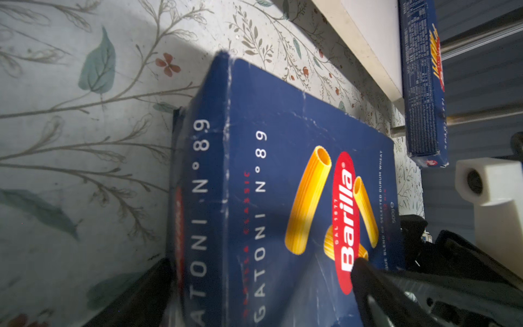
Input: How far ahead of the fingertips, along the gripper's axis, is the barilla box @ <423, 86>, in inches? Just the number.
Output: 8.0
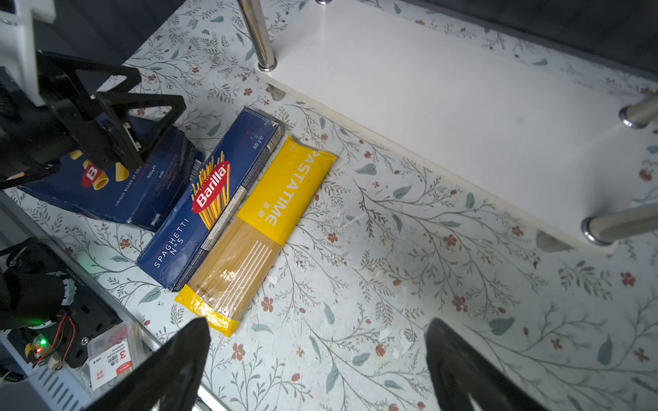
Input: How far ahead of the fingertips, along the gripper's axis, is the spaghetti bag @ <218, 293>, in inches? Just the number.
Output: 6.1
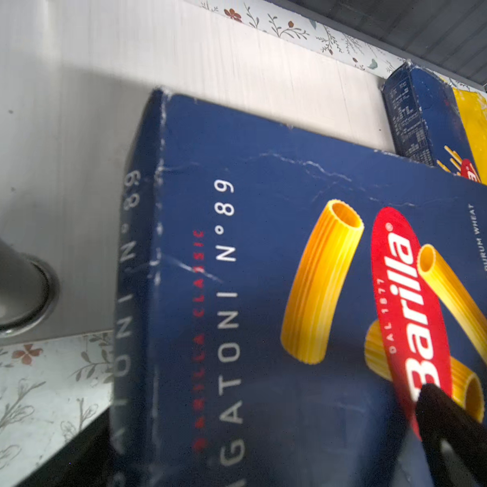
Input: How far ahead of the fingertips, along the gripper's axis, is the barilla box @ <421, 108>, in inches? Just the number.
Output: 7.8
